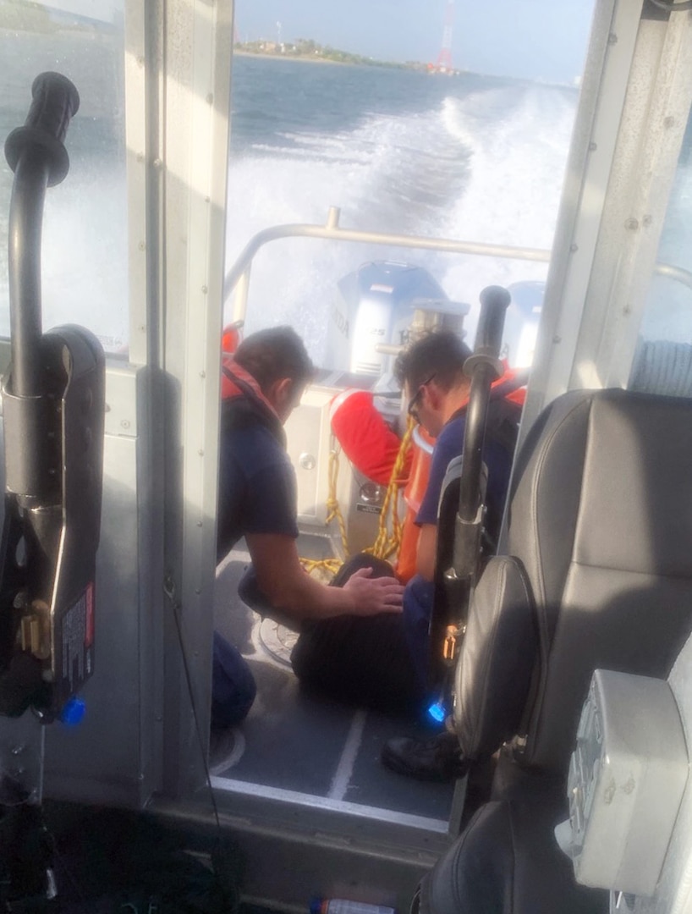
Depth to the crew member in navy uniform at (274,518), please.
Estimated at 339.7 centimetres.

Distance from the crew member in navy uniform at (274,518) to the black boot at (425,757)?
75.4 centimetres

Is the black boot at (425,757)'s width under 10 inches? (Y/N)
Y.

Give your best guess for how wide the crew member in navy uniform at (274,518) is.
That'd be about 46.3 centimetres.

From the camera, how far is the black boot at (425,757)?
I'd estimate 339.0 centimetres.

